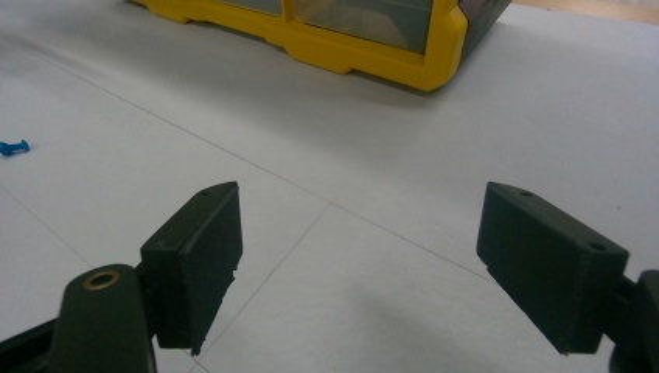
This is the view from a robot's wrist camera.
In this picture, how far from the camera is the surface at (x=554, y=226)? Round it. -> Roughly 3 in
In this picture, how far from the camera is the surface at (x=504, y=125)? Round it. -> Roughly 8 in
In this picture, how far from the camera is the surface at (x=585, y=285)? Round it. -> Roughly 3 in
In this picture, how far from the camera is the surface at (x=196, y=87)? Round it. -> Roughly 10 in
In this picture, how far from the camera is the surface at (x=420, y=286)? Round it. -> Roughly 6 in
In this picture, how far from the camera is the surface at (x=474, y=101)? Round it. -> Roughly 9 in
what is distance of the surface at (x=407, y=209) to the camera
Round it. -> Roughly 7 in
